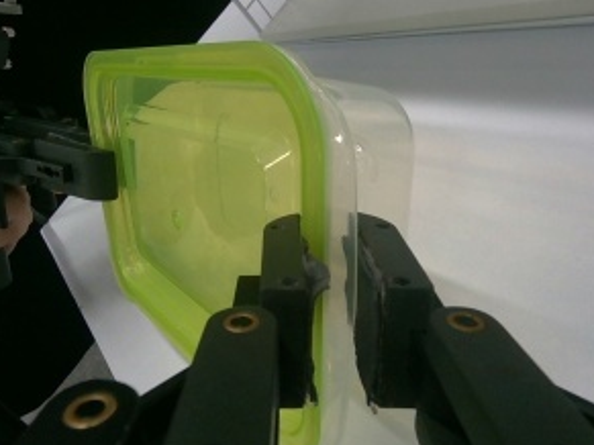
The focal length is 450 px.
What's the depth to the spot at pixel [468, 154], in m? The distance between the lens and the spot at pixel [468, 154] is 0.199 m.
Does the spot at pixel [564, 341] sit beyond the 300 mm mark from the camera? no
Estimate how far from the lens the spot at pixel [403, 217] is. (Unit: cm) Relative to the camera, the spot at pixel [403, 217] sits at a depth of 19.6 cm.
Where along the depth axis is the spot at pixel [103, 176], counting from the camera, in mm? The spot at pixel [103, 176] has a depth from the camera of 199 mm.
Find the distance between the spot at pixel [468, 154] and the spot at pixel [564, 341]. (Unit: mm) A string stretched from the spot at pixel [468, 154] to the spot at pixel [564, 341] would measure 91 mm.
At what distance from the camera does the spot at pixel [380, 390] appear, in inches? The distance between the lens and the spot at pixel [380, 390] is 3.0 in.
